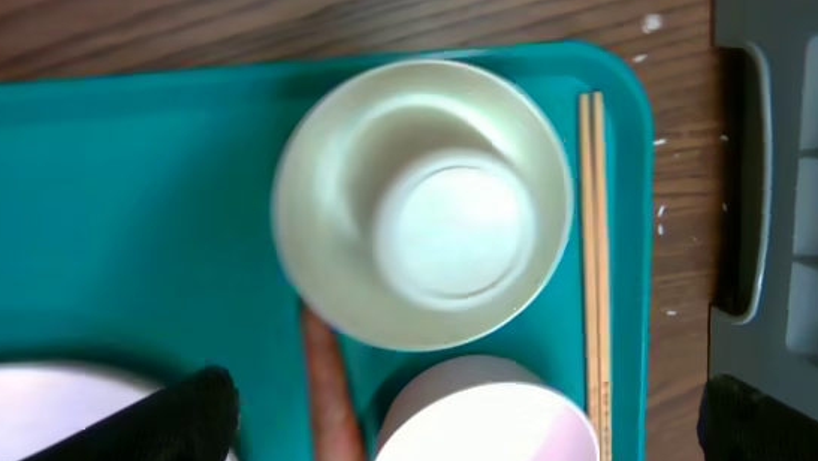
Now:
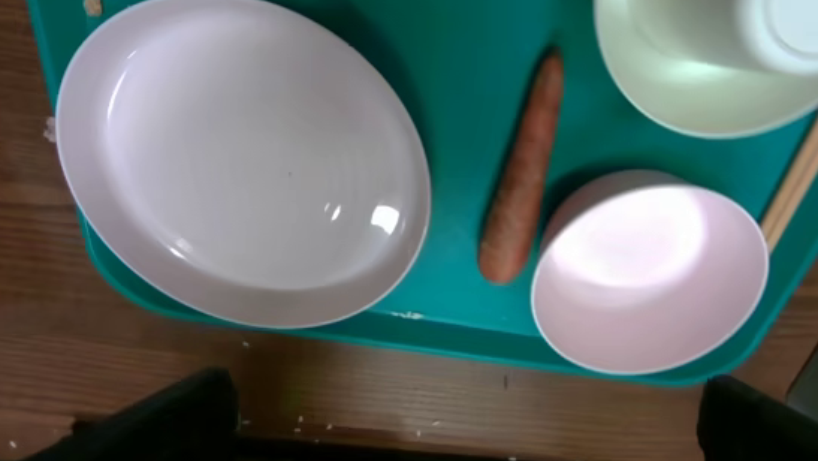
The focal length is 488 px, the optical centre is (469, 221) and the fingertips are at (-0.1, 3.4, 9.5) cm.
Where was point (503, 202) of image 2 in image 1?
[321, 448]
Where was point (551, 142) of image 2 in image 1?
[341, 377]
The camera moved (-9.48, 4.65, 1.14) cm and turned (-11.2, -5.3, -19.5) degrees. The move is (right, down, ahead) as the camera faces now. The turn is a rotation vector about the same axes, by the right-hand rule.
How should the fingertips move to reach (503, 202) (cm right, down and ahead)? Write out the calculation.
Same point in image 1: (321, 448)
Lens distortion: small
Without the rotation = (321, 448) rotated by (11.2, 5.3, 19.5) degrees = (329, 289)
Parallax in x = 329 − 503 = -174 px
Pixels from centre = 329 − 469 = -140 px
Depth = (focal length × move right − pixels from centre × move ahead) / parallax = (488 × (-9.48) − (-140) × 1.14) / (-174) = (-4626.24 − (-159.6)) / (-174) = -4466.64 / (-174) = 25.7 cm
Right of the camera = (x − centre x) × depth / focal length = (503 − 469) × 25.7 / 488 = 1.8 cm
Down from the camera = (y − centre y) × depth / focal length = (202 − 221) × 25.7 / 488 = -1.0 cm
From the fingertips = (right, down, depth) − fingertips = (1.8, -1.0, 25.7) − (-0.1, 3.4, 9.5) = (1.9, -4.4, 16.2) cm
Between the fingers? no
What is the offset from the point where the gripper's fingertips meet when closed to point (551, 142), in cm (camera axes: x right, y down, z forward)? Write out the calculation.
Same point in image 1: (341, 377)
Lens distortion: small
Without the rotation = (341, 377) rotated by (11.2, 5.3, 19.5) degrees = (365, 236)
Parallax in x = 365 − 551 = -186 px
Pixels from centre = 365 − 469 = -104 px
Depth = (focal length × move right − pixels from centre × move ahead) / parallax = (488 × (-9.48) − (-104) × 1.14) / (-186) = (-4626.24 − (-118.56)) / (-186) = -4507.68 / (-186) = 24.2 cm
Right of the camera = (x − centre x) × depth / focal length = (551 − 469) × 24.2 / 488 = 4.1 cm
Down from the camera = (y − centre y) × depth / focal length = (142 − 221) × 24.2 / 488 = -3.9 cm
From the fingertips = (right, down, depth) − fingertips = (4.1, -3.9, 24.2) − (-0.1, 3.4, 9.5) = (4.2, -7.3, 14.7) cm
Between the fingers? no
